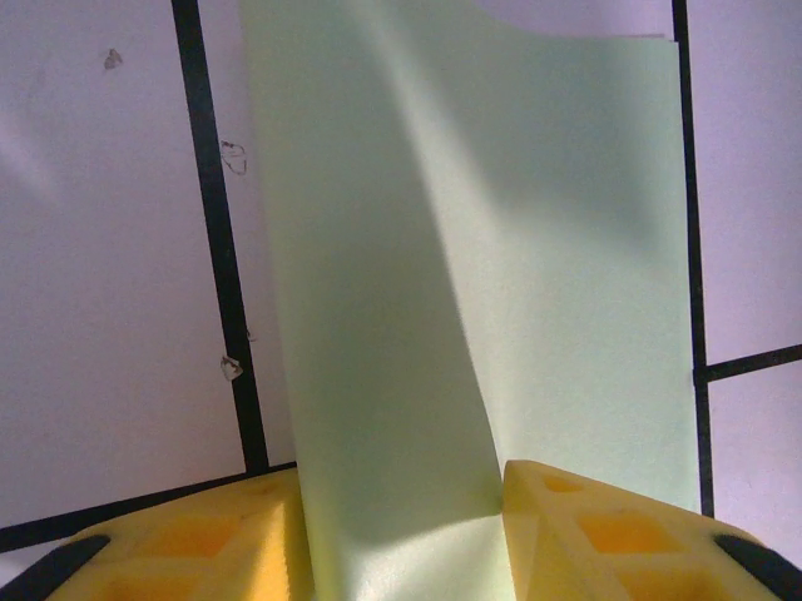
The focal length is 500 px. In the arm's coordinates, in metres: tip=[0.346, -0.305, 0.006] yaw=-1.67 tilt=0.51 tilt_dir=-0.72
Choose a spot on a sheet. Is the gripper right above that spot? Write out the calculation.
Sheet: at (376, 313)
Going straight down, the gripper lands at: (406, 483)
Gap right in the image ~ -0.008 m
Gap up in the image ~ 0.032 m
Image right, in the arm's axes = (cos(yaw), sin(yaw)) = (cos(-1.67), sin(-1.67)) = (-0.099, -0.995)
Image up, in the arm's axes = (-sin(yaw), cos(yaw)) = (0.995, -0.099)
Move = gap right * image right + gap up * image up = -0.008 * (-0.099, -0.995) + 0.032 * (0.995, -0.099) = (0.033, 0.005) m
Goal = tip + move = (0.346, -0.305) + (0.033, 0.005) = (0.379, -0.300) m
Length of the move = sqrt(0.033**2 + 0.005**2) = 0.033 m
Lined up (within 0.02 m)? 0.033 >= 0.02, so no
